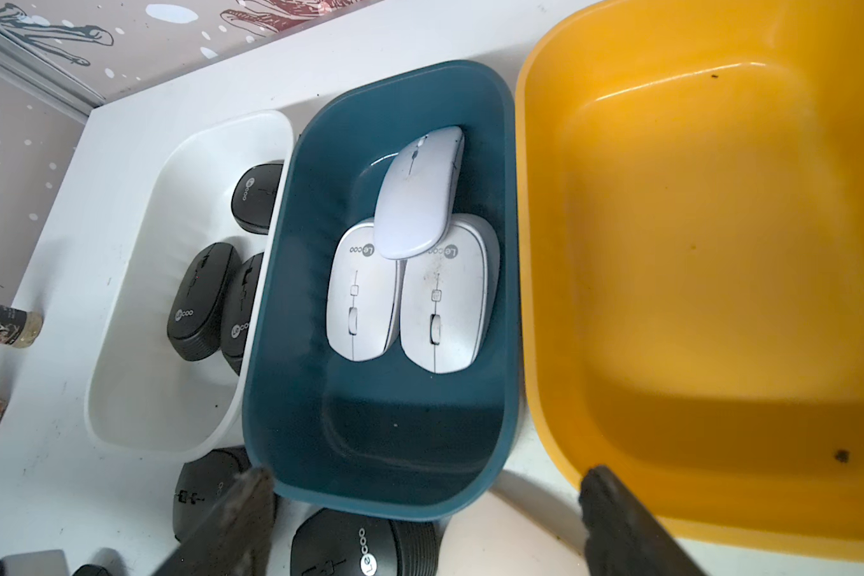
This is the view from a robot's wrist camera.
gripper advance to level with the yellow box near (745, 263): 138 millimetres
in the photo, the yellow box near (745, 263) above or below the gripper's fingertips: Above
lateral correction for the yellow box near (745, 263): Right
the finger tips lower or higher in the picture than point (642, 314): Lower
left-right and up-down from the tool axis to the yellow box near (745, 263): 167 millimetres right, 22 millimetres down
